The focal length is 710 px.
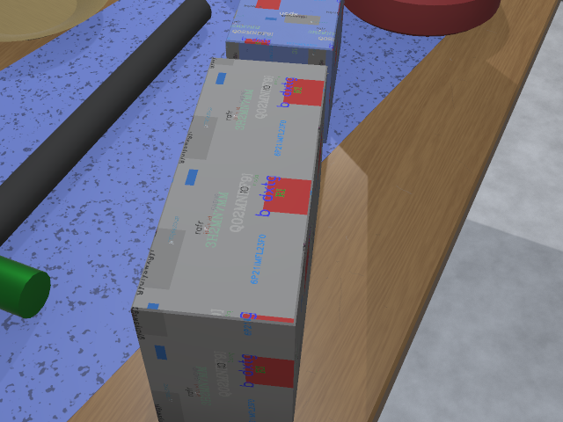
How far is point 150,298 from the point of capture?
27.9 centimetres

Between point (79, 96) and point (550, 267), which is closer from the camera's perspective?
point (79, 96)

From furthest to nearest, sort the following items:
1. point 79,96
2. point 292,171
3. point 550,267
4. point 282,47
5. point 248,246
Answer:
1. point 550,267
2. point 79,96
3. point 282,47
4. point 292,171
5. point 248,246

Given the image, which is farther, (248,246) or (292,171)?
(292,171)

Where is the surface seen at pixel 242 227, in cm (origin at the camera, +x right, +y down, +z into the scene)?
(-1.7, 0.7, 30.6)

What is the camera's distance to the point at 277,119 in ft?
1.170

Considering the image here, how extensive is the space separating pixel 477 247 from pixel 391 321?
887 mm

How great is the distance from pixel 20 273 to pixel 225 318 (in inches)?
6.16

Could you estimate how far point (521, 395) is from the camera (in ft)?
3.394

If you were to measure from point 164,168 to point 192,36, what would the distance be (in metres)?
0.145

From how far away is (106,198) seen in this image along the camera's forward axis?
453 millimetres

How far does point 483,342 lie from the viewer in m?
1.097

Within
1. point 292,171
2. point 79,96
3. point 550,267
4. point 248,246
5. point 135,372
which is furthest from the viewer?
point 550,267

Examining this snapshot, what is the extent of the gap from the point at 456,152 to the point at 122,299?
244 millimetres

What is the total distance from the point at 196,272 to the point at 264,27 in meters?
0.218

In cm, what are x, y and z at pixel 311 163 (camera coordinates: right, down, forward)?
(1.4, -2.3, 33.4)

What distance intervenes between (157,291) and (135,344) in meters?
0.108

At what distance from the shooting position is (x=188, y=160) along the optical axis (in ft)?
1.099

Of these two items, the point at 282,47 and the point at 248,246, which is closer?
the point at 248,246

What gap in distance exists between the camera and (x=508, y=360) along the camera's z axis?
1.074 m

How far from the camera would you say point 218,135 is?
13.68 inches

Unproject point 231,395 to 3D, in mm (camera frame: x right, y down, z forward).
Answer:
(-22, 82, 316)

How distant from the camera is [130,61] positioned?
20.22 inches
